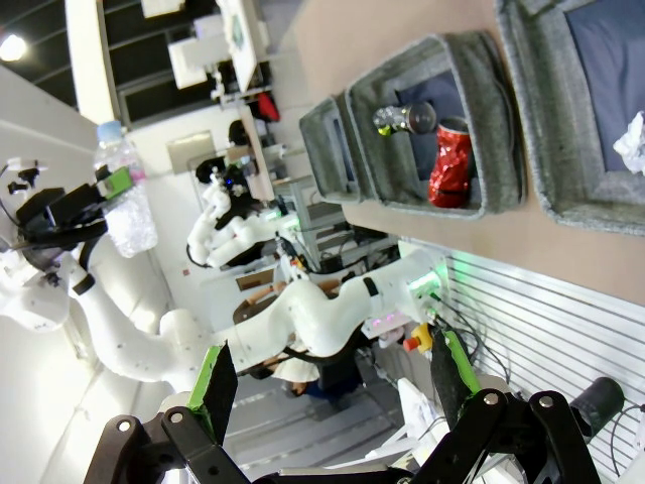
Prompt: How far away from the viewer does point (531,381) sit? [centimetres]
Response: 67.1 centimetres.

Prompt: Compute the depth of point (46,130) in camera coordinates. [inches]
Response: I'd say 99.5 inches.

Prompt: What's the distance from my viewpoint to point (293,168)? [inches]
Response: Somewhere near 112.0 inches.

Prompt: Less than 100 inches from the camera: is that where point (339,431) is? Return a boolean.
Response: false

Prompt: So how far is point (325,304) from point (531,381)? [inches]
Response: Roughly 20.0 inches.

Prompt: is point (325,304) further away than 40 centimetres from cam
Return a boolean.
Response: true

